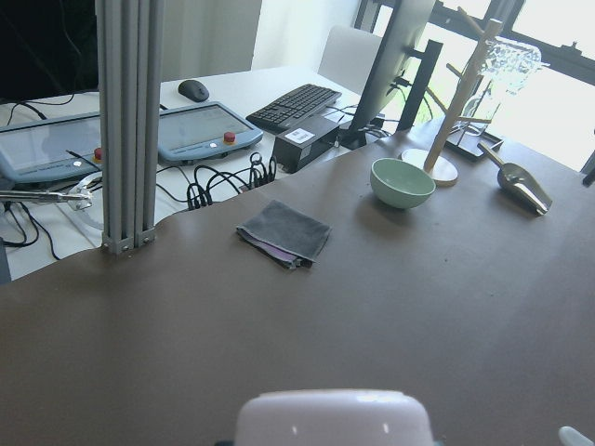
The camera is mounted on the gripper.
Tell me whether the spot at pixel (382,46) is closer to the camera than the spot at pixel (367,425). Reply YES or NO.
NO.
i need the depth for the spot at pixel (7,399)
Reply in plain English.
In this image, the depth of the spot at pixel (7,399) is roughly 422 mm.
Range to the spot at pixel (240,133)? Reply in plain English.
Along the camera's viewing axis, the spot at pixel (240,133) is 1155 mm out.
